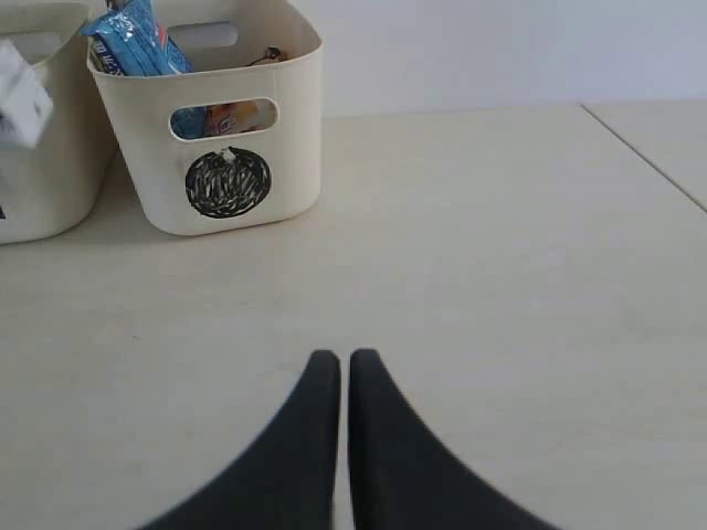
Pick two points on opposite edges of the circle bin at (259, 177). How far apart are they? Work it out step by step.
Actual span ≈ 15.7 cm
Edge pixels: (109, 117), (319, 117)
Span in pixels = 319 - 109 = 210 px
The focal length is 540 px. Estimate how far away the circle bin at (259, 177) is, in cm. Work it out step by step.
Depth = focal length * actual span / span in pixels = 540 * 15.7 / 210 = 40.4 cm
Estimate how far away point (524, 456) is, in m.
0.298
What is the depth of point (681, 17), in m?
0.626
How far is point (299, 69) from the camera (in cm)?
40.1
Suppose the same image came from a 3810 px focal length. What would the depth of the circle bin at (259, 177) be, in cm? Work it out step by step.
Depth = focal length * actual span / span in pixels = 3810 * 15.7 / 210 = 284.8 cm
